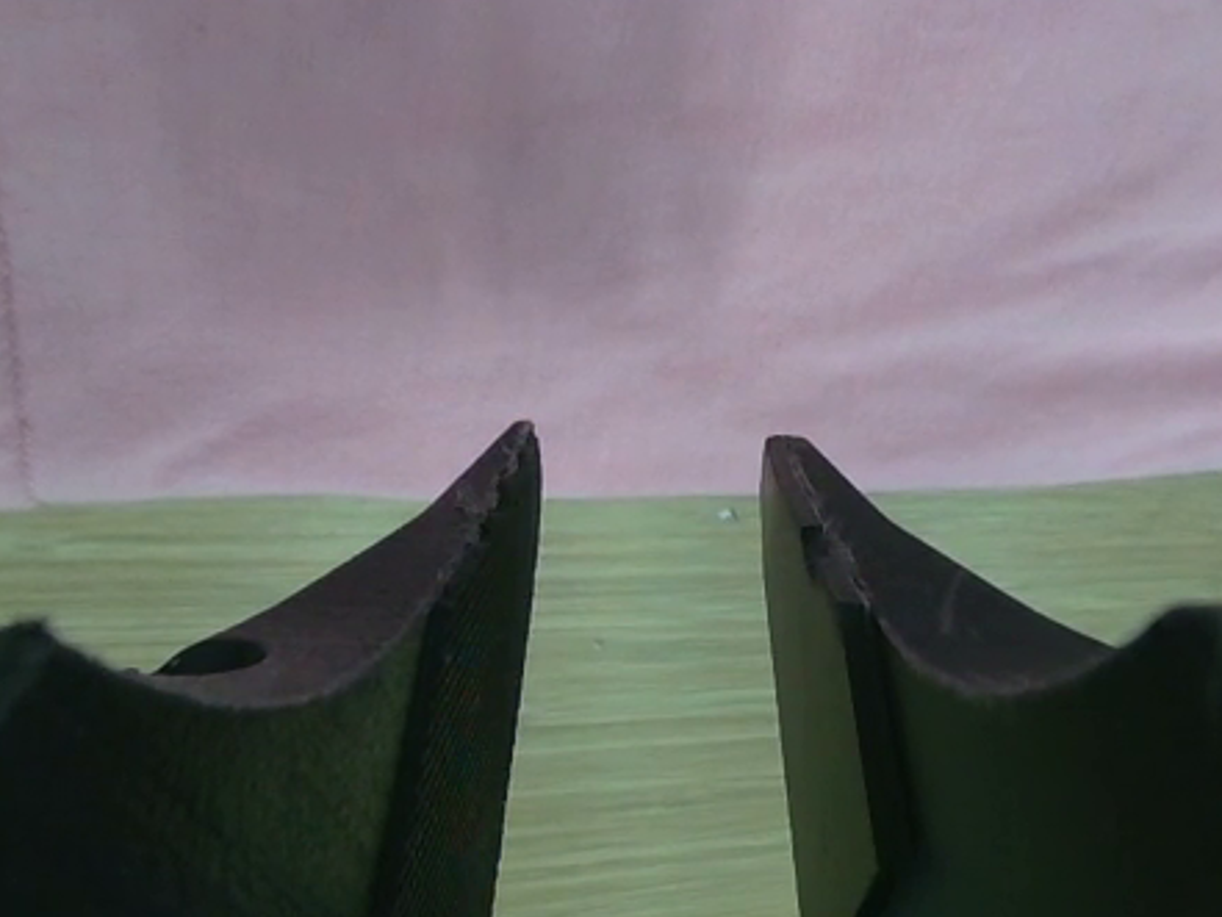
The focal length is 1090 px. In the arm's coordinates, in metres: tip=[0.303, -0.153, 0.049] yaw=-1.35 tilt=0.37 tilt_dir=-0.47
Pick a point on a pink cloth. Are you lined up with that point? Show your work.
Pink cloth: at (935, 62)
Spot straight below the gripper: (600, 299)
Gap right in the image ≈ 0.053 m
Gap up in the image ≈ 0.037 m
Image right, in the arm's axes = (cos(yaw), sin(yaw)) = (cos(-1.35), sin(-1.35)) = (0.219, -0.976)
Image up, in the arm's axes = (-sin(yaw), cos(yaw)) = (0.976, 0.219)
Move = gap right · image right + gap up · image up = 0.053 · (0.219, -0.976) + 0.037 · (0.976, 0.219) = (0.048, -0.044) m
Goal = tip + move = (0.303, -0.153) + (0.048, -0.044) = (0.351, -0.197) m
Distance to move = √(0.048² + (-0.044)²) = 0.065 m
Lined up (within 0.02 m)? 0.065 ≥ 0.02, so no
